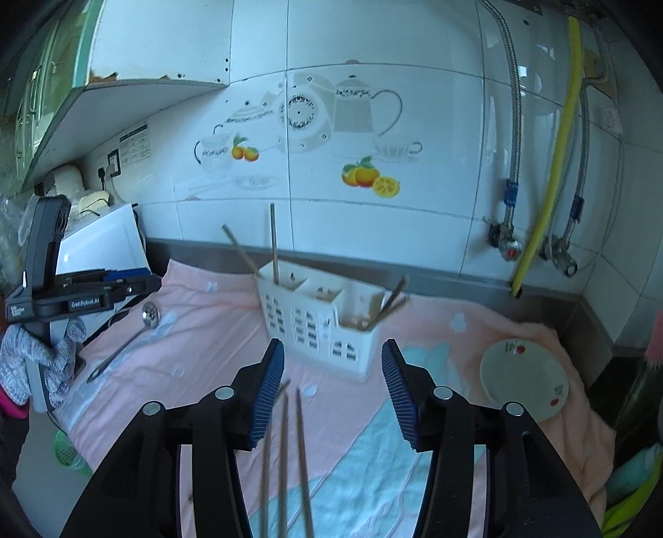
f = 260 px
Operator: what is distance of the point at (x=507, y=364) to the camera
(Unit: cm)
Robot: 36.2 cm
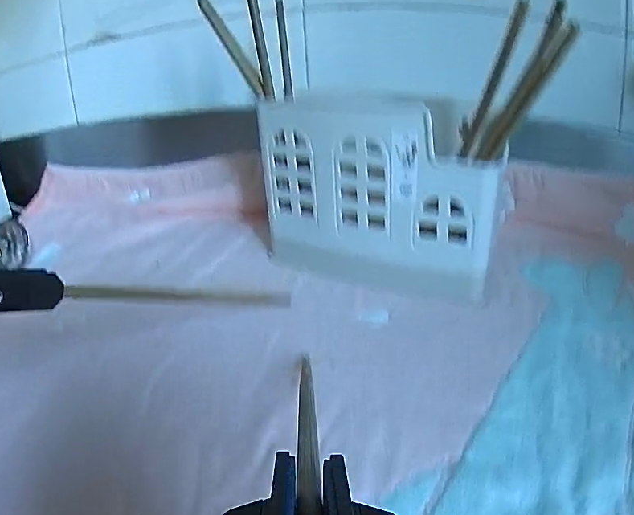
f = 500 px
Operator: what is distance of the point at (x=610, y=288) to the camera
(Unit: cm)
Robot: 38.0 cm
